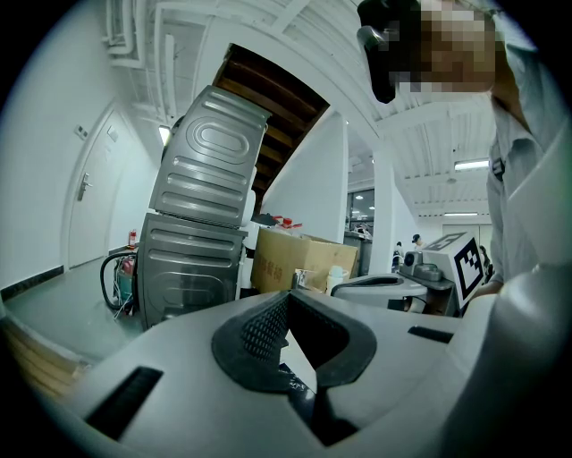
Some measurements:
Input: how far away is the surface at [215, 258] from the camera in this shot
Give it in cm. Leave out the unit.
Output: 63
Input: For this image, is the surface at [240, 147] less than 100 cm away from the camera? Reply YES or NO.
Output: YES
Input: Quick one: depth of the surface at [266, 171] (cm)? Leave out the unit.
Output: 198
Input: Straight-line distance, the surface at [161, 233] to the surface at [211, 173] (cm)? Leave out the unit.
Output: 37
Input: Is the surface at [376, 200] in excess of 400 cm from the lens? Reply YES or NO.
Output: NO
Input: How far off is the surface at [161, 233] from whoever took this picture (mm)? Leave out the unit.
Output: 481
